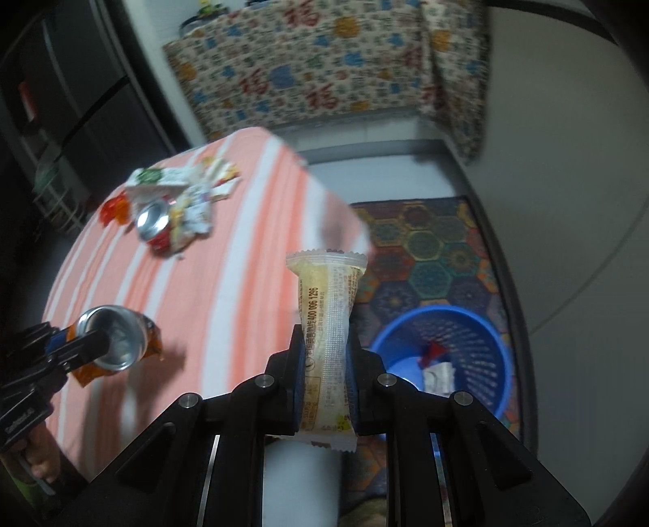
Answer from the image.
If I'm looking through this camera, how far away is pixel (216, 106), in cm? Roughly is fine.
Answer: 81
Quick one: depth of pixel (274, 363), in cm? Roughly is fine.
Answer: 9
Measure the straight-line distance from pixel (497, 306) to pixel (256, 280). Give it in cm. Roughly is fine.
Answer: 69
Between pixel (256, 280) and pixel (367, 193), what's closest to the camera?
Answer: pixel (256, 280)
